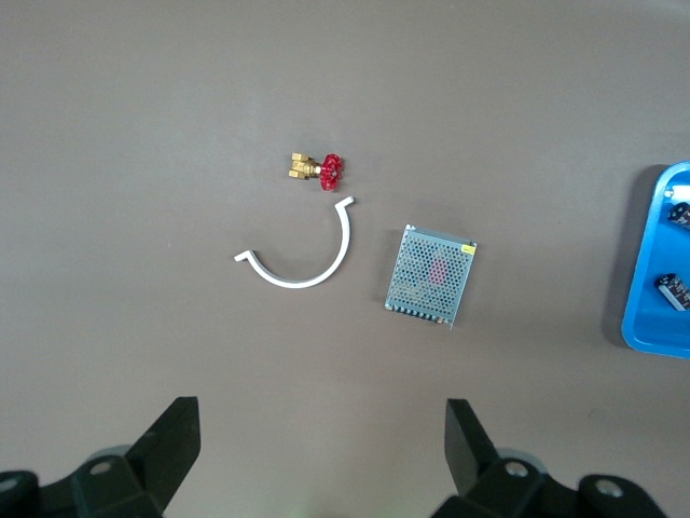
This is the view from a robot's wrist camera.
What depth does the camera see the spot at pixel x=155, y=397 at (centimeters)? around 70.2 centimeters
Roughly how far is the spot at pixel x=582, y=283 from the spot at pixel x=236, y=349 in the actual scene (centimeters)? around 53.9 centimeters
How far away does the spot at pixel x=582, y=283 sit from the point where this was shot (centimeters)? around 60.7 centimeters
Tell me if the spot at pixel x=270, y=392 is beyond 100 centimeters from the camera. nope
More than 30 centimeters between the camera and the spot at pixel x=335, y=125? yep
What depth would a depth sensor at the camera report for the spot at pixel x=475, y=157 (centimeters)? around 59.6 centimeters
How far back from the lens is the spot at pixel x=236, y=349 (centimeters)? around 67.6 centimeters
